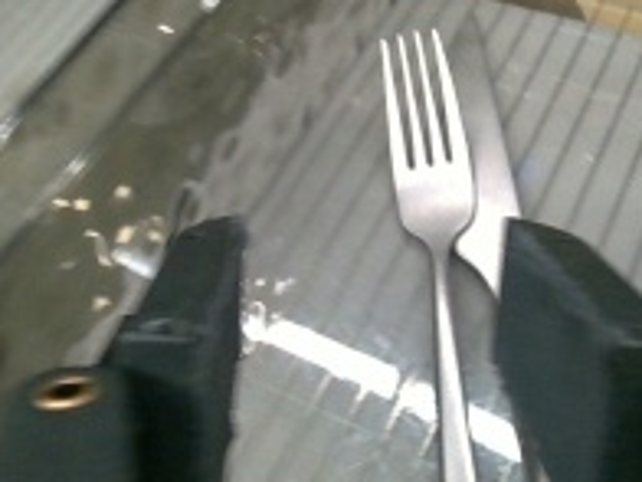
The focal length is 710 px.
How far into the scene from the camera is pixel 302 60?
22.7 cm

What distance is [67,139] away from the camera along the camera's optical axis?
0.532ft

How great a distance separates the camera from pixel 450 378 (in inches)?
7.45

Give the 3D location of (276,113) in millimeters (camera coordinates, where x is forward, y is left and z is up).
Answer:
(223, 14, 40)

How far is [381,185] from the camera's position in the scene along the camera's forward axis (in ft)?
0.73

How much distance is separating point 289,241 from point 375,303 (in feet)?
0.11

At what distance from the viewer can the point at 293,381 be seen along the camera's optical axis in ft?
0.64

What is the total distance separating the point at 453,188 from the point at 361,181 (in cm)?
2.8

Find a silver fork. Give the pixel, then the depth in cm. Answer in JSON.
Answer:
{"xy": [427, 155], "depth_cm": 22.7}

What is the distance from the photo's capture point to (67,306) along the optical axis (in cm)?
17.4

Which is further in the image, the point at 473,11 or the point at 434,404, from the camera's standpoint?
the point at 473,11

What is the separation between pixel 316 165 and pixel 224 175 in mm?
34

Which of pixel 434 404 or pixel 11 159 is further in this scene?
pixel 434 404

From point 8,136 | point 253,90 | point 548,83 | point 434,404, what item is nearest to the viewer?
point 8,136

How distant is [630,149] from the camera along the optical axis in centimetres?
22.2

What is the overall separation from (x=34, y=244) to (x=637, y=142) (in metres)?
0.18

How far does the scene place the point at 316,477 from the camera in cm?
18.3

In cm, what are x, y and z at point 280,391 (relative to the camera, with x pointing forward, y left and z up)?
(19.5, 1.1, -4.1)
